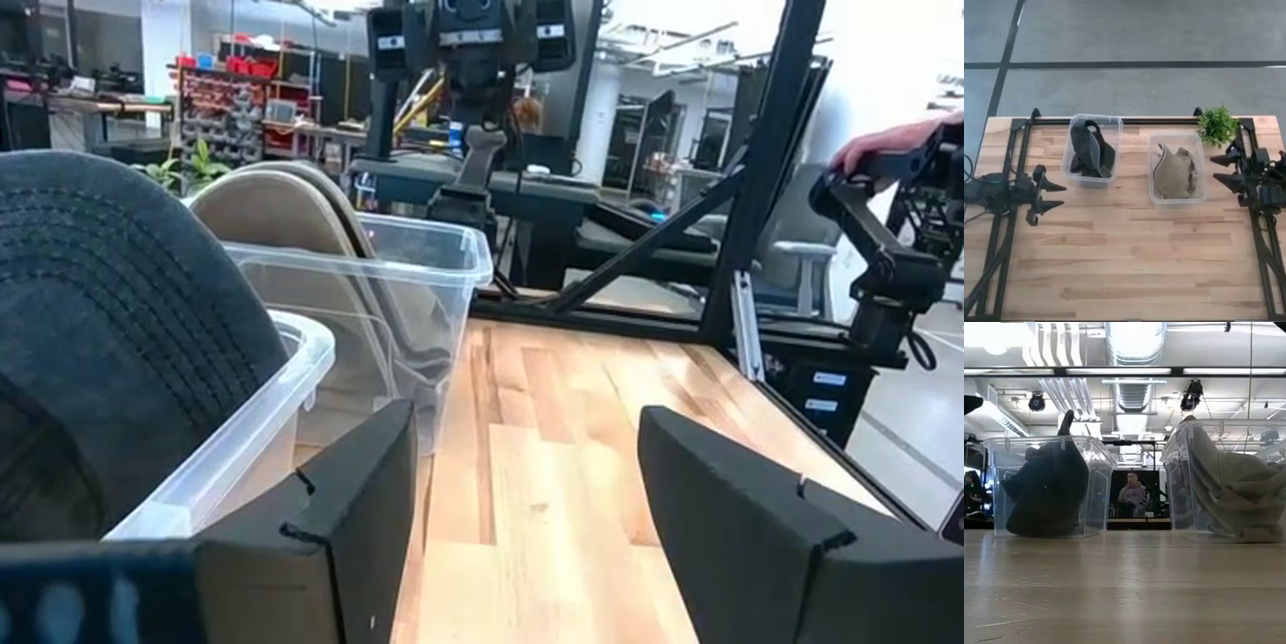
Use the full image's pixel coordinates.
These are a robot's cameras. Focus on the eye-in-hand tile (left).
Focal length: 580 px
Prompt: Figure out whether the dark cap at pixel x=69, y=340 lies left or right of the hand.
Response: left

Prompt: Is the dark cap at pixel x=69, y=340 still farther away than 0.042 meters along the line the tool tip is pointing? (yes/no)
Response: Yes

